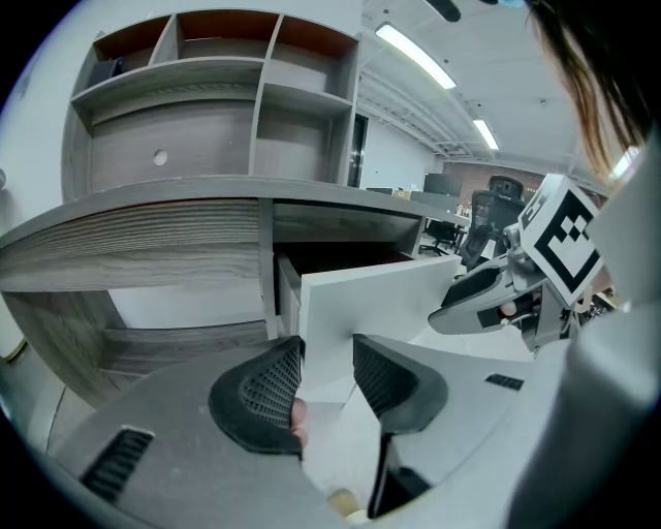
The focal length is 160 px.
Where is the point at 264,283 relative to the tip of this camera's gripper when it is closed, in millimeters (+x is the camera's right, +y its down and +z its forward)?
(-69, -33, 32)

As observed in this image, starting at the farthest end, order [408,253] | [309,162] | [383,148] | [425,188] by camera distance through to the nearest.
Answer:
1. [383,148]
2. [425,188]
3. [309,162]
4. [408,253]

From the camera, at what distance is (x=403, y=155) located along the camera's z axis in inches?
133.09

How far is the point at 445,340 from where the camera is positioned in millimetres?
752

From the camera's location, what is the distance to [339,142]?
1.333 feet

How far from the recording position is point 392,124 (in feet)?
9.205

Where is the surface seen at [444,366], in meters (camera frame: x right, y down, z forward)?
(0.056, 0.050, 0.057)

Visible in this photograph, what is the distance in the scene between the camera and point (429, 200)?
78.08 inches

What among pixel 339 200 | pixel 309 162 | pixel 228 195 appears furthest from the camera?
pixel 309 162

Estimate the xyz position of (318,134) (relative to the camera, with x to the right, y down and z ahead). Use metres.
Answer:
(-0.036, -0.420, 0.431)

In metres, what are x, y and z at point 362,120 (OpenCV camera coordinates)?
(0.712, -3.107, 2.689)

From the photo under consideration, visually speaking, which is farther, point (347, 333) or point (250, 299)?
point (250, 299)

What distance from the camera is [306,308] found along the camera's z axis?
0.097m

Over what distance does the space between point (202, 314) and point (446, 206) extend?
257.5 centimetres

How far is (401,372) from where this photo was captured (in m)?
0.063

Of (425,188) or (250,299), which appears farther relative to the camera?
(425,188)

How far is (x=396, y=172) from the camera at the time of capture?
3.502 m

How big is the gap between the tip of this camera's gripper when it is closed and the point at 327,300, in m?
0.032

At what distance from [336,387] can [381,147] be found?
14.044 ft

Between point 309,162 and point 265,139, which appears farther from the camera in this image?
point 309,162

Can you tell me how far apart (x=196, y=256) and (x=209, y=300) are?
36.0 centimetres

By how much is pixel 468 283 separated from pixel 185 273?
31.2cm

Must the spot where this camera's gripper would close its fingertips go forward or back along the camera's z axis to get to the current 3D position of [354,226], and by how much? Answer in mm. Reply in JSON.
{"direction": "forward", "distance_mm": 65}

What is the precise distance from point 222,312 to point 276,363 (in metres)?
0.434

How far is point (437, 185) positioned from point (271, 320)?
267.6 centimetres

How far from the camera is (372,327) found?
0.406 feet

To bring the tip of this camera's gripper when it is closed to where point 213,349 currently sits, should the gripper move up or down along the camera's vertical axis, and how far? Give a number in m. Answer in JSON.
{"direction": "down", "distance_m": 0.202}
